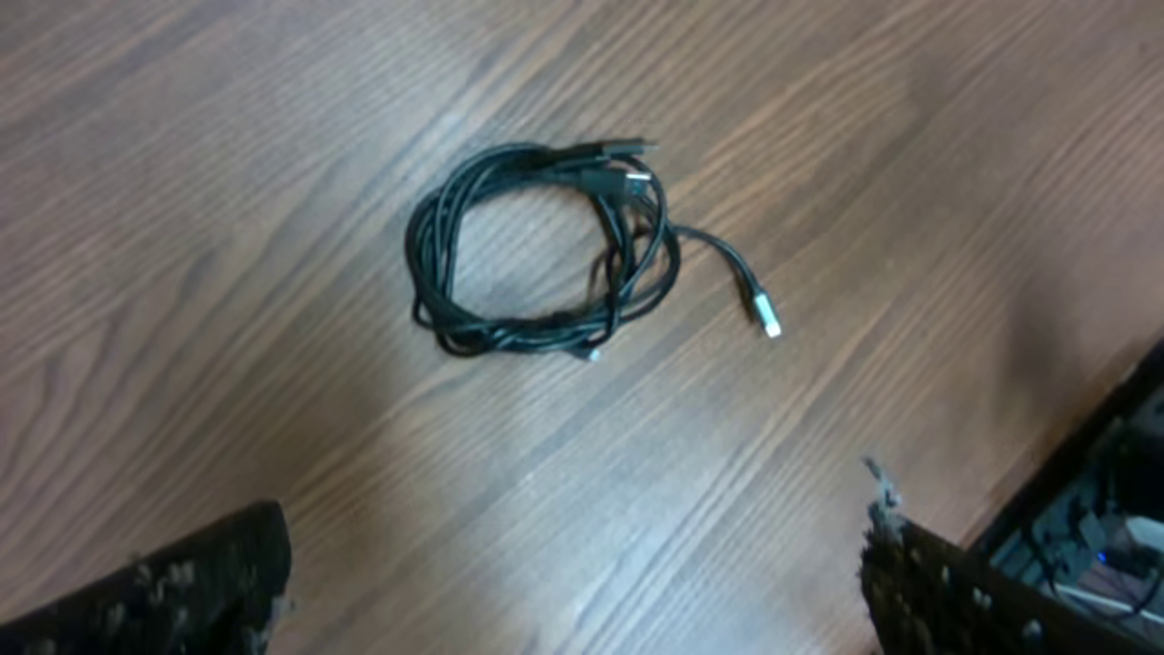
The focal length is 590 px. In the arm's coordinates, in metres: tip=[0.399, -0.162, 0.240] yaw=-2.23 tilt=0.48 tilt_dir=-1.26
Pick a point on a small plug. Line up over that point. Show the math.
Small plug: at (766, 312)
Where the gripper would land: (457, 362)
Error right in the picture ≈ 0.191 m
Error up in the picture ≈ 0.028 m
Picture right, in the arm's axes = (cos(yaw), sin(yaw)) = (cos(-2.23), sin(-2.23)) = (-0.612, -0.790)
Picture up, in the arm's axes = (-sin(yaw), cos(yaw)) = (0.790, -0.612)
Move = error right × picture right + error up × picture up = 0.191 × (-0.612, -0.790) + 0.028 × (0.790, -0.612) = (-0.095, -0.168) m
Target = tip + move = (0.399, -0.162) + (-0.095, -0.168) = (0.304, -0.330) m
Length of the move = √((-0.095)² + (-0.168)²) = 0.193 m
Lined up before the move (within 0.02 m)? 0.193 ≥ 0.02, so no
